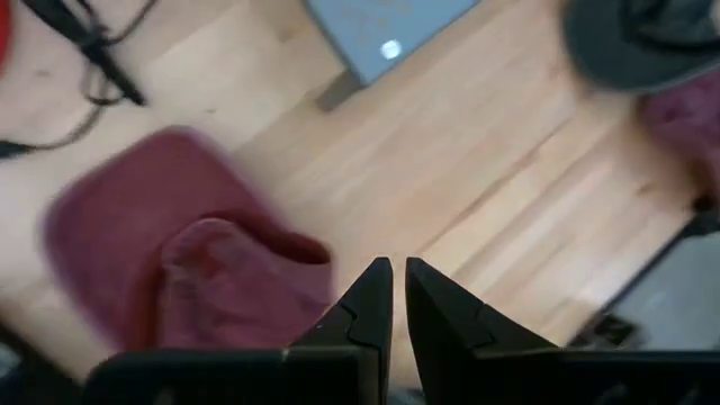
Is the red cloth seen at [188, 271] leftwards compared to the claw? Return a boolean. true
would 25 centimetres of forward travel leave the gripper short of the red cloth seen at [188, 271]
Return a boolean. false
In the wrist camera's image, what's the vertical gap between the red cloth seen at [188, 271] and the gripper's pointing direction, in centimeters? Don't use digits. down nine centimetres
